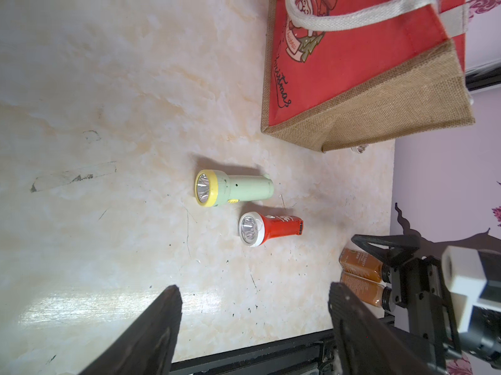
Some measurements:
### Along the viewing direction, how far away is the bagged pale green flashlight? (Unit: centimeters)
25.8

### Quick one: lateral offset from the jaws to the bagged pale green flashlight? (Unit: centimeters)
4.3 left

